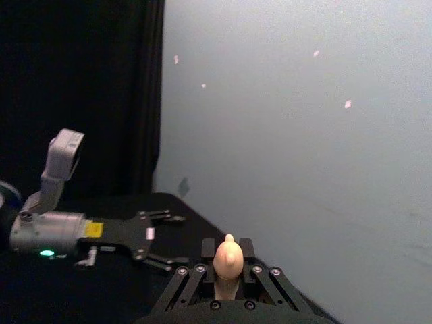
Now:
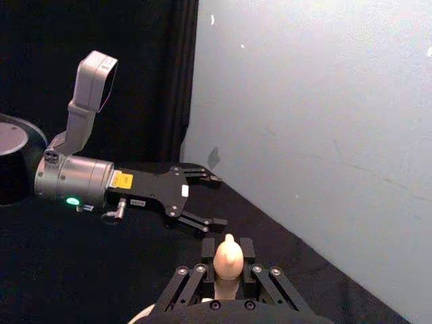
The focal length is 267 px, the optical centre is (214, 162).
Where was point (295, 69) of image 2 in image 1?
[249, 109]
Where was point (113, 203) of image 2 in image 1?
[85, 250]
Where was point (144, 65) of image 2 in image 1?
[113, 101]
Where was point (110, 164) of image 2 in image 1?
[81, 216]
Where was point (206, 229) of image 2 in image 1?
[169, 268]
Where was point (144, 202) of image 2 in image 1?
[113, 248]
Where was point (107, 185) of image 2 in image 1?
[79, 236]
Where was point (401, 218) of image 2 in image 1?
[341, 242]
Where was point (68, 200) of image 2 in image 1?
[42, 253]
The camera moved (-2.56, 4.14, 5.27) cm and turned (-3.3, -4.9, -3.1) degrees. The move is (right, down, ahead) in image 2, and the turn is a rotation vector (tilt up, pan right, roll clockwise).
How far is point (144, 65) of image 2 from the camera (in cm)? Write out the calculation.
In image 1: (113, 101)
Lens distortion: small
Without the rotation = (113, 101) rotated by (3.3, 4.9, 3.1) degrees = (141, 82)
Parallax in y = 82 - 65 = 17 px
Pixels from centre = 82 - 162 = -80 px
Depth = (focal length * move down - pixels from centre * move ahead) / parallax = (267 * 4.14 - (-80) * 5.27) / 17 = (1105.38 - (-421.6)) / 17 = 1526.98 / 17 = 89.8 cm
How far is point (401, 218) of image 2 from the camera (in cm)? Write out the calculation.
In image 1: (341, 242)
Lens distortion: small
Without the rotation = (341, 242) rotated by (3.3, 4.9, 3.1) degrees = (363, 236)
Parallax in x = 363 - 401 = -38 px
Pixels from centre = 363 - 214 = 149 px
Depth = (focal length * move right - pixels from centre * move ahead) / parallax = (267 * (-2.56) - 149 * 5.27) / (-38) = (-683.52 - 785.23) / (-38) = -1468.75 / (-38) = 38.7 cm
